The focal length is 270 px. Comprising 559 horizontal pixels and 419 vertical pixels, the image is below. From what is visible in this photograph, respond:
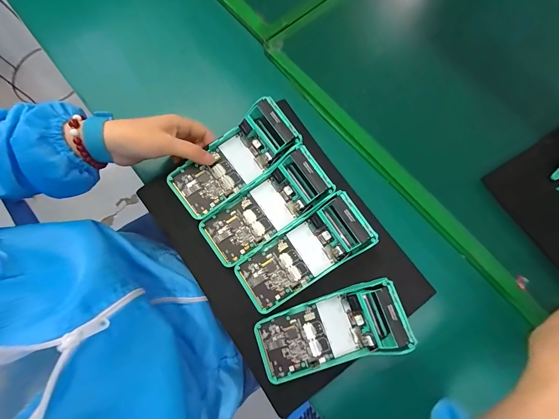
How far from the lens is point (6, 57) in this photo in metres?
1.264

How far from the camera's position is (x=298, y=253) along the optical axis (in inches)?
14.25

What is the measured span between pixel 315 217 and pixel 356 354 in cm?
17.0

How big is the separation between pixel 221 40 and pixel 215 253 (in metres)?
0.541

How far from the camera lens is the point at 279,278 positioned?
35.5cm

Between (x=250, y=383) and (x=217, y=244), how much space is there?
0.270 metres

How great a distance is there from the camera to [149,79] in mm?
722

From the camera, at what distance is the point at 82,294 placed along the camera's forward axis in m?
0.214

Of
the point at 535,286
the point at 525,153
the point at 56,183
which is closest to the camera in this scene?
the point at 56,183

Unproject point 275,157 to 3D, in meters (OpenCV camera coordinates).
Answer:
(-0.005, -0.067, 0.355)

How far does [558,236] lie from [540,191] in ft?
0.205

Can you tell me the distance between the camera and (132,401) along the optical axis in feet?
0.679

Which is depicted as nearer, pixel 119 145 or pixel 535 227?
pixel 119 145

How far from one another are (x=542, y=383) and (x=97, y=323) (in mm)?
380

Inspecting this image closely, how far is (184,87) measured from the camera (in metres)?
0.750

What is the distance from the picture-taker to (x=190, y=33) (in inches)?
24.73

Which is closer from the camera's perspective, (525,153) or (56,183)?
(56,183)

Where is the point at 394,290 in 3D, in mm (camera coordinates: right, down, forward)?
(127, 90, 302)

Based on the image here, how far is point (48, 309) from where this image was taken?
0.653 feet

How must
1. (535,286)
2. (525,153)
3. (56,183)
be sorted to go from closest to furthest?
(56,183)
(535,286)
(525,153)

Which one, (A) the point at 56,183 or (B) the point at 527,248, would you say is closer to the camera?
(A) the point at 56,183

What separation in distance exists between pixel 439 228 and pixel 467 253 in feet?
0.150

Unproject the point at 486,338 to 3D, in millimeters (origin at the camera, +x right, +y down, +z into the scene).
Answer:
(269, 167, 355)
